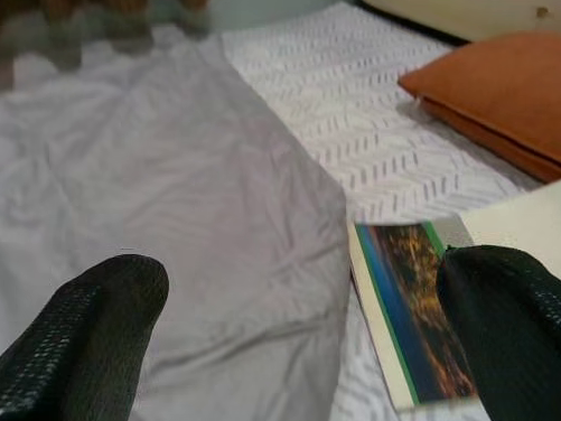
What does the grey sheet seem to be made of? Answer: It seems to be made of soft fabric.
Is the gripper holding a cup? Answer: No, there is nothing between the gripper's fingers.
What's the straight distance from the point at x=129, y=92 over to the booklet at x=419, y=316 in meters? Answer: 0.614m.
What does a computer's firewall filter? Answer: Network traffic
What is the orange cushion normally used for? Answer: It is normally used for resting or leaning on comfortably.
From the camera's viewpoint, is the point at x=103, y=280 closer in than the point at x=19, y=277? True or false? Answer: True.
Where along the depth axis is the booklet at x=419, y=316, counting from the camera in meters? Answer: 0.418m.
